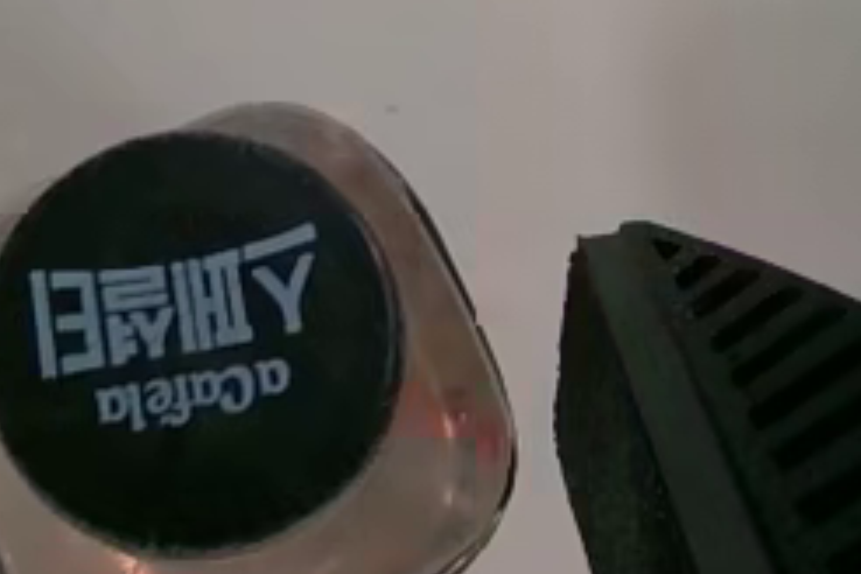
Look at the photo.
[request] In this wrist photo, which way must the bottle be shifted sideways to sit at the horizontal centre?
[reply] Right
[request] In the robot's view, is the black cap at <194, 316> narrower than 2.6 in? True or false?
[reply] True
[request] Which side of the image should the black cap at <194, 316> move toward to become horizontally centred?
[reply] Right
